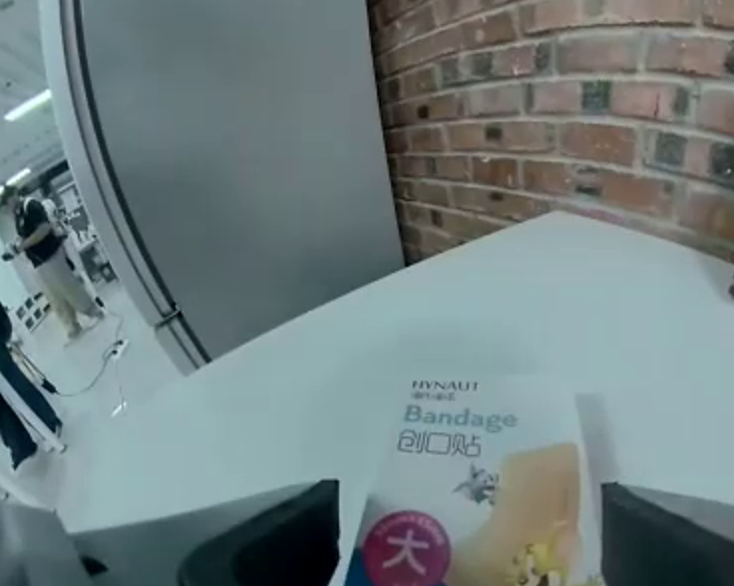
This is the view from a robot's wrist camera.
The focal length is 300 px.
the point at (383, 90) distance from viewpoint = 66.7 cm
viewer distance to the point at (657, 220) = 26.0 cm
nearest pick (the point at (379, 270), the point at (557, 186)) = the point at (557, 186)
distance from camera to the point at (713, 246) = 20.1 cm
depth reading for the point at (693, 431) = 8.3 cm
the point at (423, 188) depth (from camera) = 68.1 cm
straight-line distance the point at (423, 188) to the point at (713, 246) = 57.2 cm
